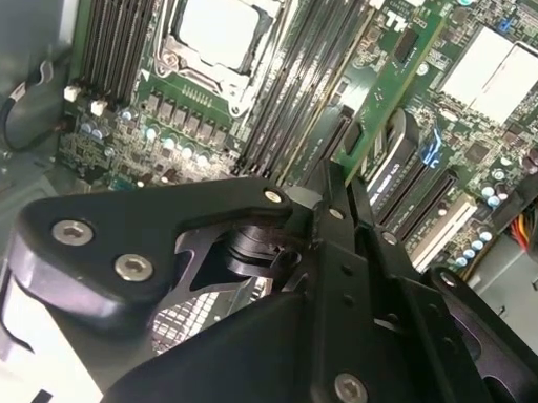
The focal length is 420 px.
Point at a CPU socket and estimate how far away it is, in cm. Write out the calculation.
Pixel: (227, 13)
Edge pixels: (158, 19), (280, 42)
Span in the image = √((280 - 158)² + (42 - 19)²) = 124 px
Real span ≈ 7.9 cm
Depth = focal length · real span / span in the image = 420 · 7.9 / 124 = 26.8 cm
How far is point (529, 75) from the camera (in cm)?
23.4
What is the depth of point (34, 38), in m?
0.25
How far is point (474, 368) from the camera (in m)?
0.08
